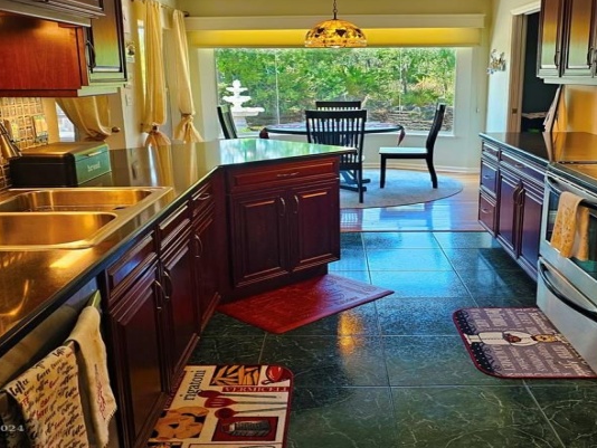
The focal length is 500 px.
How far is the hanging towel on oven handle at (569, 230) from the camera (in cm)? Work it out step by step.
Opposite edges: (576, 194), (568, 258)
Real size ~ 29.9 cm
Size in the image = sqrt((576 - 568)**2 + (258 - 194)**2) = 64 px
Depth = focal length * real size / size in the image = 500 * 29.9 / 64 = 233.6 cm
